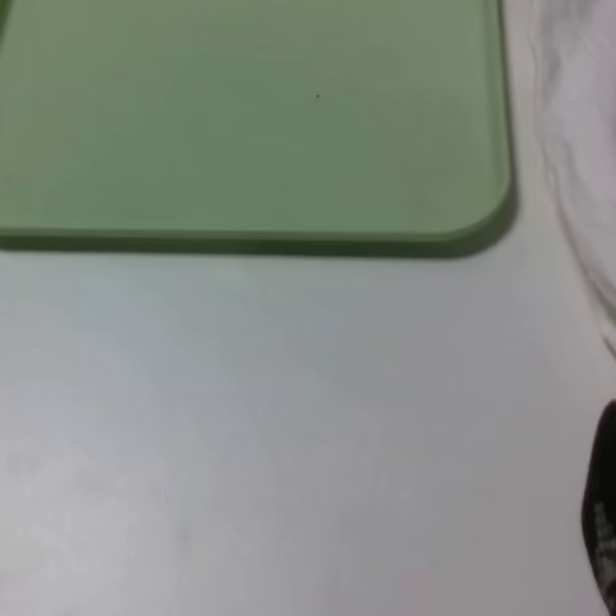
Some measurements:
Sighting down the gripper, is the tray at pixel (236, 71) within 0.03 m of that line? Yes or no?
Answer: yes
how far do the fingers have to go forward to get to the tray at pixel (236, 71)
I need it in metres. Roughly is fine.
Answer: 0.34 m
